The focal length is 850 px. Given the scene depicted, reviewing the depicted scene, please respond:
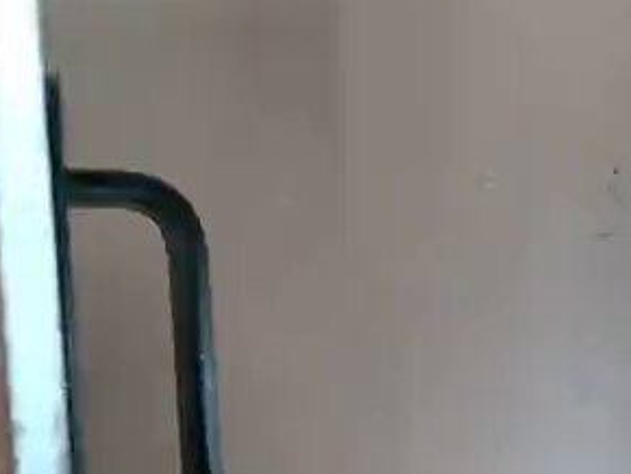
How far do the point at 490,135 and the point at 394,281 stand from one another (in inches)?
2.84

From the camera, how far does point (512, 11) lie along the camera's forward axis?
1.162 ft

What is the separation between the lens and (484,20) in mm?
351

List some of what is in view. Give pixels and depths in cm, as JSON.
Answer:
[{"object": "handle", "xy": [199, 442], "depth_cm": 19.9}]

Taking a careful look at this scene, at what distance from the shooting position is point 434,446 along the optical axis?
331mm

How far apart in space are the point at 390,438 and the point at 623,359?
0.11 metres

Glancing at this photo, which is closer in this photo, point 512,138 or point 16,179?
point 16,179

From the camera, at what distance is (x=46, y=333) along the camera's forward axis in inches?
4.77

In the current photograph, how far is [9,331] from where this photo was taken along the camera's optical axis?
0.392 feet

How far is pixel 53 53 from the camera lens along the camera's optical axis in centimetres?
31.3

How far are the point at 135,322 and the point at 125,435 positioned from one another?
0.04 metres

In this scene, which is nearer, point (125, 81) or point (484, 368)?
point (125, 81)

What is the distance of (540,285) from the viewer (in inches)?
13.68

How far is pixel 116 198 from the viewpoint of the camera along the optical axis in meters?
0.23

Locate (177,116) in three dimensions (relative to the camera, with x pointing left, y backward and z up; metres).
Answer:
(0.051, -0.321, 0.044)

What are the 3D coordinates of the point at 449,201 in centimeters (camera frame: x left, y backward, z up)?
(-5.4, -34.1, 1.4)

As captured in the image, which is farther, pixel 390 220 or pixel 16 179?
pixel 390 220
